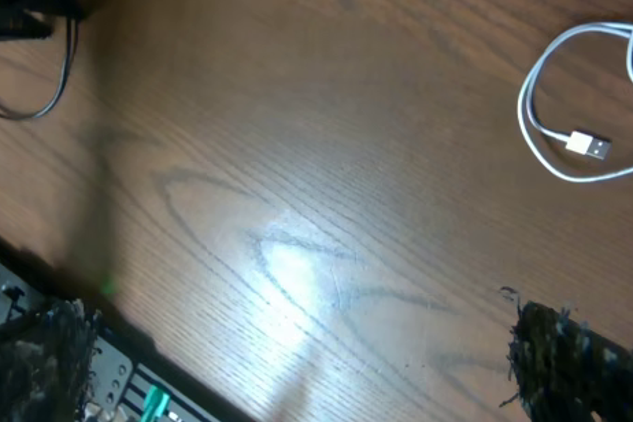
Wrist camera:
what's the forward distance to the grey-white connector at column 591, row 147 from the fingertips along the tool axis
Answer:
0.232 metres
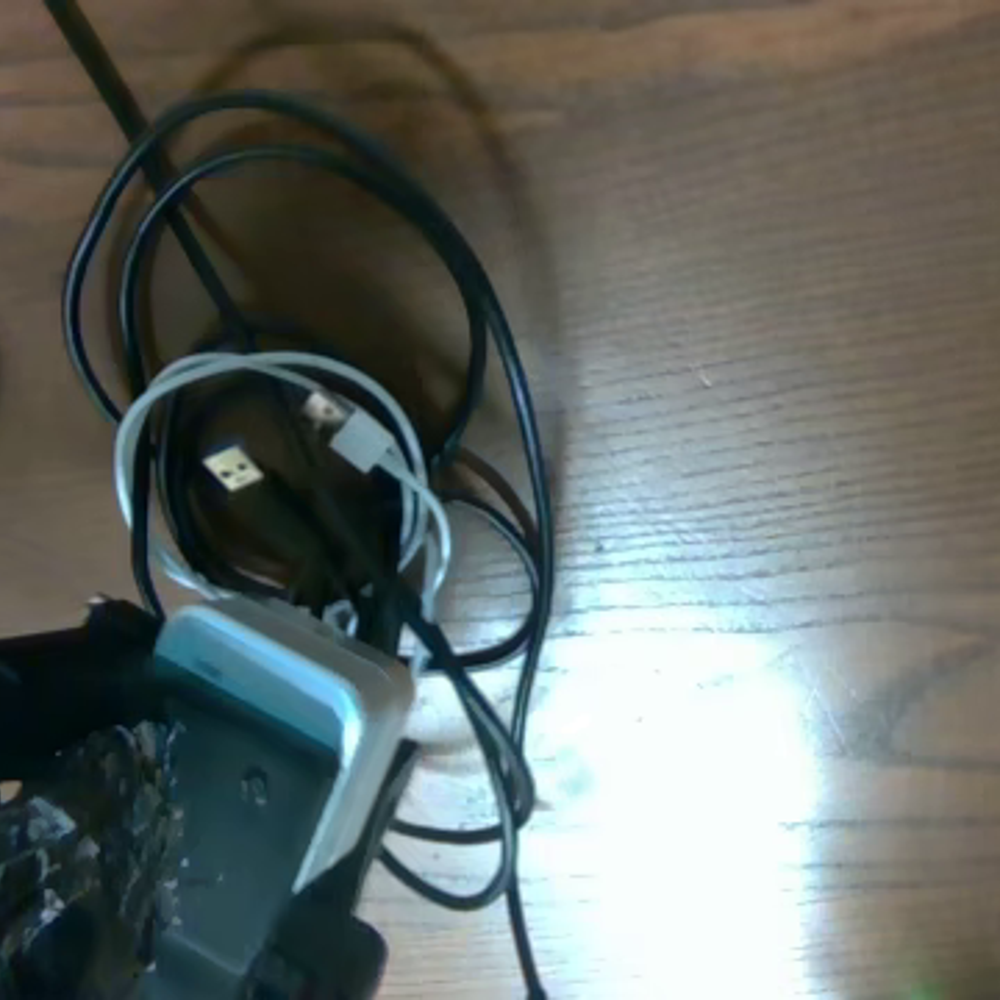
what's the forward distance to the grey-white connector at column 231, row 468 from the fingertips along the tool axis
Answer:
0.197 metres
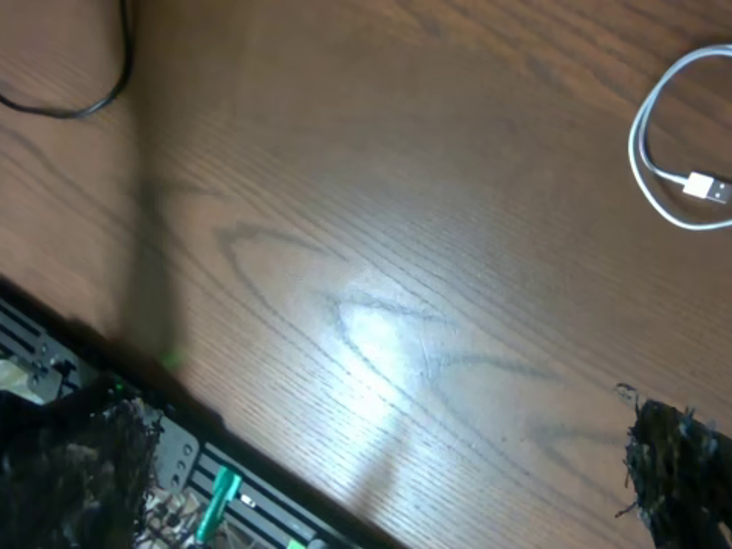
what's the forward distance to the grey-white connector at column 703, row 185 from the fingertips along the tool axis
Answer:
0.238 metres
